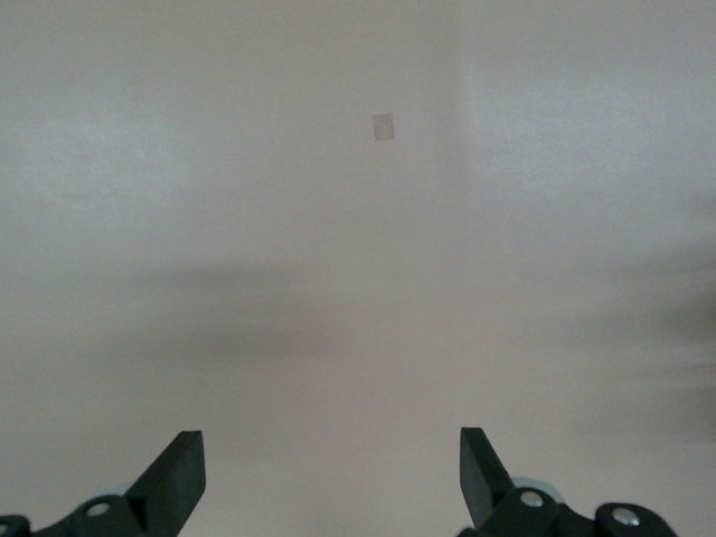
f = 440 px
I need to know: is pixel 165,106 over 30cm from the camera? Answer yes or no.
Yes
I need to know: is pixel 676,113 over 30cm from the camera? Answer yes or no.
Yes
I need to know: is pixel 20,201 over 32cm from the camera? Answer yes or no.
Yes
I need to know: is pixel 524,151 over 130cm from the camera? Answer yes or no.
No
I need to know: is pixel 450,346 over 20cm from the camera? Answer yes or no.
Yes
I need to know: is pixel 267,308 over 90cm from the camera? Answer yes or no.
No
